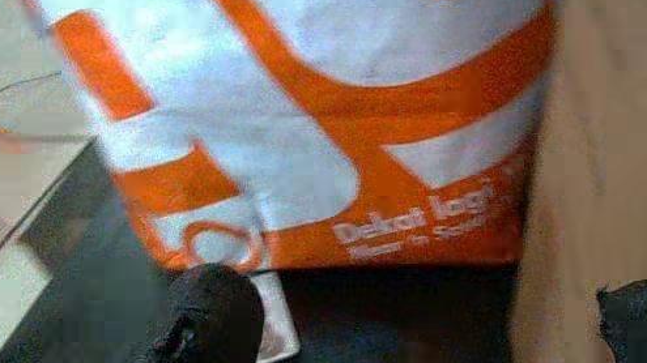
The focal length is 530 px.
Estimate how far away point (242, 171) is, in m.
0.285
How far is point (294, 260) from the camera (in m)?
0.325
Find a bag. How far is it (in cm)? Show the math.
Pixel: (332, 116)
Opposite edges: (84, 109), (539, 109)
Size in pixels = 539 - 84 = 455 px
Real size: about 23.2 cm
Depth = focal length * real size / size in pixels = 530 * 23.2 / 455 = 27.0 cm
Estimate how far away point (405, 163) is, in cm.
26.0
